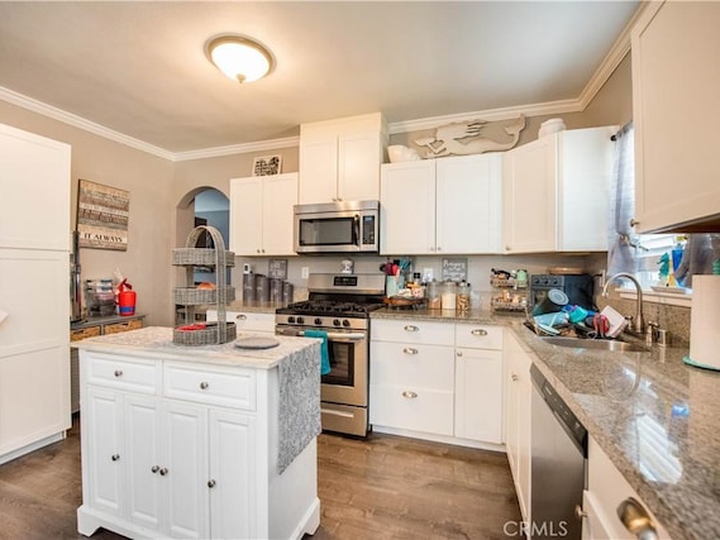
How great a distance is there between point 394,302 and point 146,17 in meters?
2.40

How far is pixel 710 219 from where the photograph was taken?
3.13 ft

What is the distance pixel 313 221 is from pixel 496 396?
1992 mm

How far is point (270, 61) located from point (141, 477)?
2.35m

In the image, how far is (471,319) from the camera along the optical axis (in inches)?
92.1

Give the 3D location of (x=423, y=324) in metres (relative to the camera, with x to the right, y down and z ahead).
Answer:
(0.46, 0.39, 2.46)

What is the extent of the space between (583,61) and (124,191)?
4.07m

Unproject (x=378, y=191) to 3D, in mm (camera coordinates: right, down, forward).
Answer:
(163, -672, 2904)

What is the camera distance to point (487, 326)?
2319mm

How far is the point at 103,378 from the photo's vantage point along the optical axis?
151cm

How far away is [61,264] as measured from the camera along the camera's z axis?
2.44 metres

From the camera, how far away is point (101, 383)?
1.51 m

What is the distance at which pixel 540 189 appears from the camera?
232cm

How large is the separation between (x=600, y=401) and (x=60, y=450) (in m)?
3.19

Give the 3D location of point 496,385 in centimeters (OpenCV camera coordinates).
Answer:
(92, 77, 229)

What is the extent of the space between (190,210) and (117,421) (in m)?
3.22

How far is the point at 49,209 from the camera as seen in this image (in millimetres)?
2369

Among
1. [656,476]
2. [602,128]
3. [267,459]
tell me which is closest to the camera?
[656,476]

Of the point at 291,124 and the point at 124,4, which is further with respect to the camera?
the point at 291,124

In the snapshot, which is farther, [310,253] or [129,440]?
[310,253]

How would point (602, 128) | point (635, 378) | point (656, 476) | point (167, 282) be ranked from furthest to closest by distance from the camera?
point (167, 282), point (602, 128), point (635, 378), point (656, 476)

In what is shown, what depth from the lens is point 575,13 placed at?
69.6 inches

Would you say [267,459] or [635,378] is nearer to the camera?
[635,378]
